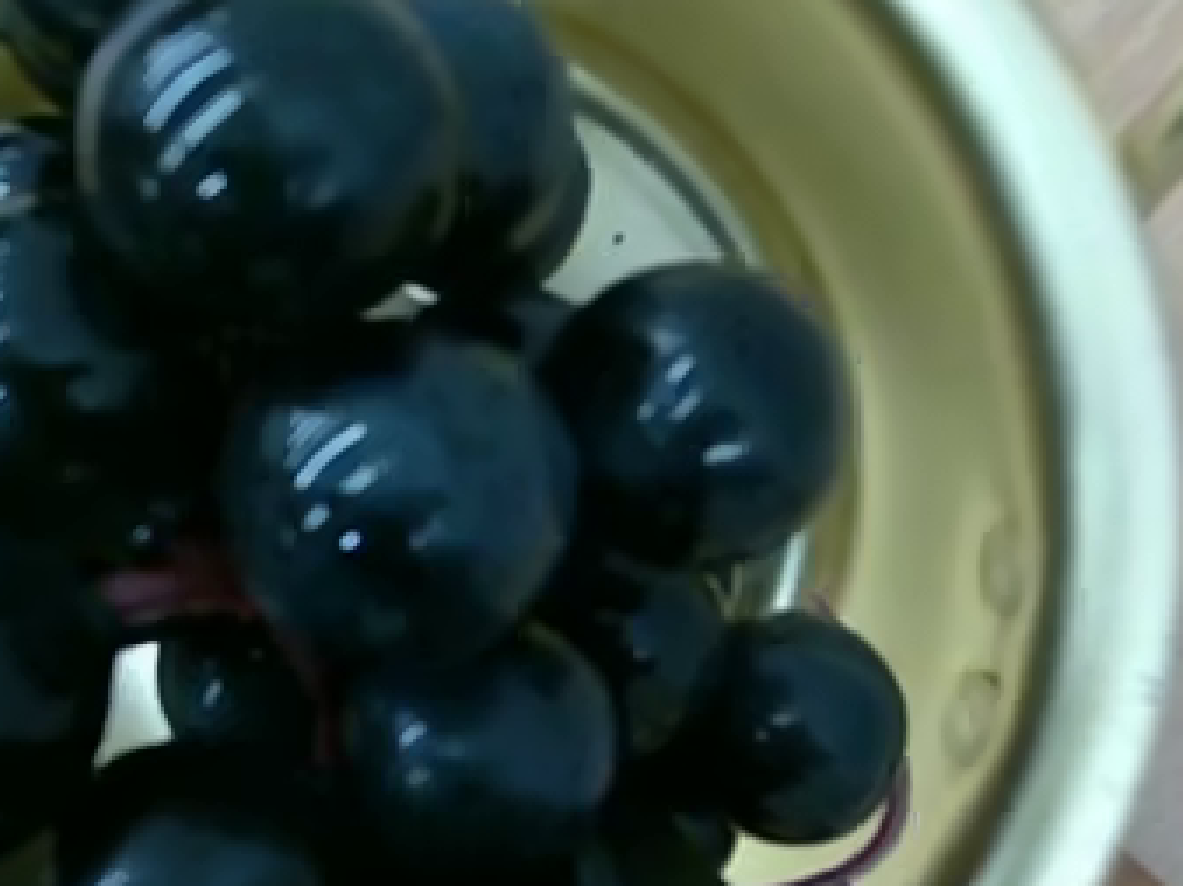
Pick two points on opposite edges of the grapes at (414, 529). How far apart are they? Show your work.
Actual size: about 1.8 cm
Edge pixels: (350, 377), (468, 653)
Apparent size = sqrt((468 - 350)^2 + (653 - 377)^2) = 300 px
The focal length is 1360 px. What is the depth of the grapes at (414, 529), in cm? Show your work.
Distance = focal length * actual size / apparent size = 1360 * 1.8 / 300 = 8.2 cm
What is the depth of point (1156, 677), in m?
0.12
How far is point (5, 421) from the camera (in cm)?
8.0
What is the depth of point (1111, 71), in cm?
18.8
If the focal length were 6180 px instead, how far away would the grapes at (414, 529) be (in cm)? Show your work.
Distance = focal length * actual size / apparent size = 6180 * 1.8 / 300 = 37.1 cm
